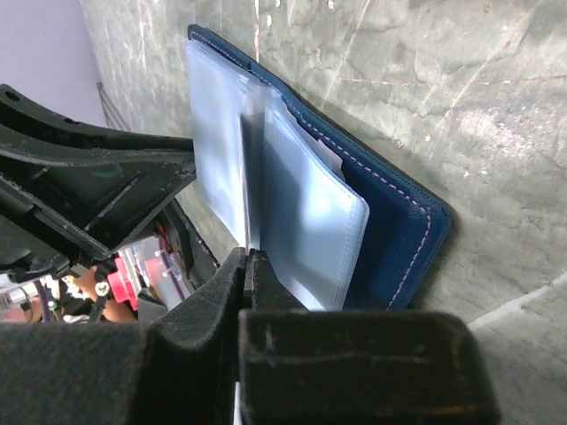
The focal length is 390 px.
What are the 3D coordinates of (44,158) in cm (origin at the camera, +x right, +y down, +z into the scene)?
(-12.3, -2.8, 19.1)

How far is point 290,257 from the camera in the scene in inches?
5.87

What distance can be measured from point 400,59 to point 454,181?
1.29 inches

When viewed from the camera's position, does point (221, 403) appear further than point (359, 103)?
No

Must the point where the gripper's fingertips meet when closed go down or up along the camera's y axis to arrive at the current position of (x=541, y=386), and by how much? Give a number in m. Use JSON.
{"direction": "down", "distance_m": 0.022}

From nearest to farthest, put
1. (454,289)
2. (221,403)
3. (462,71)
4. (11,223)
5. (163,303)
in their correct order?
(221,403)
(462,71)
(454,289)
(11,223)
(163,303)

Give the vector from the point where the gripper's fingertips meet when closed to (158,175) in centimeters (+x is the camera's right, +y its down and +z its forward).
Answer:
(-6.2, -4.0, 7.6)

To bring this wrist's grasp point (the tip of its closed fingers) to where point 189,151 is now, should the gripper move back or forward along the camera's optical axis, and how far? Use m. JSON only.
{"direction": "forward", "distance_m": 0.081}

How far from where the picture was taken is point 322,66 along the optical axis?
122mm

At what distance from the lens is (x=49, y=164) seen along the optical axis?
19.2 centimetres

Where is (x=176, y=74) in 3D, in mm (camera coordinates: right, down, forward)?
(-71, -91, 250)

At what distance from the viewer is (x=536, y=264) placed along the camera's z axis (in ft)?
0.272

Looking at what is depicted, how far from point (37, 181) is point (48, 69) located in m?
0.460

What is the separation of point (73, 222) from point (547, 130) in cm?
21.8

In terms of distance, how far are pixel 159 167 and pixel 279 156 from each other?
0.112 meters

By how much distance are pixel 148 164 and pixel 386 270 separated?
0.157 metres

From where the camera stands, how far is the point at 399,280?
111 mm

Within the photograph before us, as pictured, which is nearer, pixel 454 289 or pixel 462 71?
pixel 462 71

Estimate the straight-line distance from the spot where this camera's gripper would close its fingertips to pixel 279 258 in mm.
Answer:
14

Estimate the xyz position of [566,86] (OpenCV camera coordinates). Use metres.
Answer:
(0.049, -0.022, 0.068)

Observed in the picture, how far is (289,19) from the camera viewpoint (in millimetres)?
128

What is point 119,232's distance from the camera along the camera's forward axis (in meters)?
0.233

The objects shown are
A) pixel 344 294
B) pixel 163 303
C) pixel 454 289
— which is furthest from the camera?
pixel 163 303

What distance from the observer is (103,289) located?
4.578 ft

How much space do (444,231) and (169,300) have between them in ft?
2.166

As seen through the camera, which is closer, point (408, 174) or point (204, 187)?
point (408, 174)

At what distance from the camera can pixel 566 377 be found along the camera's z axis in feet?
0.280
